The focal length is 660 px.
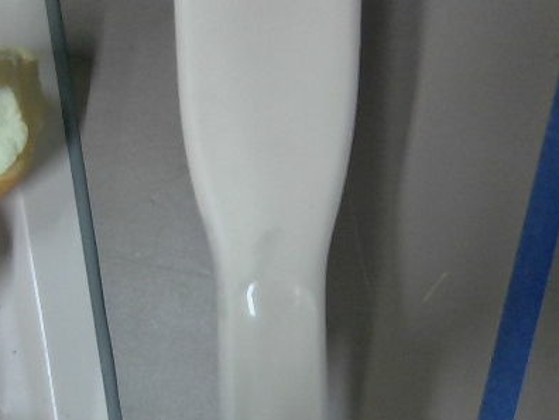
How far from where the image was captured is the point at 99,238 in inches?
8.41

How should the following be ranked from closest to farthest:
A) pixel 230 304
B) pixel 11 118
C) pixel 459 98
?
pixel 230 304, pixel 11 118, pixel 459 98

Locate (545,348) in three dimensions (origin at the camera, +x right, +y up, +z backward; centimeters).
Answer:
(7.9, -4.1, -20.0)

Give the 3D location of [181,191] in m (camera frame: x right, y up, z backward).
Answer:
(-0.032, 0.006, -0.211)

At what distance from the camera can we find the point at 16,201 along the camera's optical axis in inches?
8.51

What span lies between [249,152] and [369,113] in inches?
3.07

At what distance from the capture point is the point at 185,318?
21.1 centimetres

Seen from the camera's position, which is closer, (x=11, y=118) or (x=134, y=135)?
(x=11, y=118)

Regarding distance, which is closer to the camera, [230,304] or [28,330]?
[230,304]

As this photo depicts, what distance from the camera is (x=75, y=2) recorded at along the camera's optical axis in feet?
0.700

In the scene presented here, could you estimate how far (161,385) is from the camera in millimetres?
212

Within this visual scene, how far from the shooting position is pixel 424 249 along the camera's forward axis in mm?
203

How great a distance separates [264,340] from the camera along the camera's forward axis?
132 millimetres

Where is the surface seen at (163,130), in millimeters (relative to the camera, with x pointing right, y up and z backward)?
(-38, 25, -211)

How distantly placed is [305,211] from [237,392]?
3.9 cm

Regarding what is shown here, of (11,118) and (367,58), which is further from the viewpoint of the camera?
(367,58)

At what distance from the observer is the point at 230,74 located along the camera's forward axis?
0.136 meters

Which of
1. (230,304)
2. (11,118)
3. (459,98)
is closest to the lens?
(230,304)

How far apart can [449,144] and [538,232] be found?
36 mm

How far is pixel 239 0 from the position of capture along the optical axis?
5.32 inches

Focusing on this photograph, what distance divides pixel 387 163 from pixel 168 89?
0.238 feet

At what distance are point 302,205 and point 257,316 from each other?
0.024 m

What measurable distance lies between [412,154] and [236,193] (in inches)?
3.34
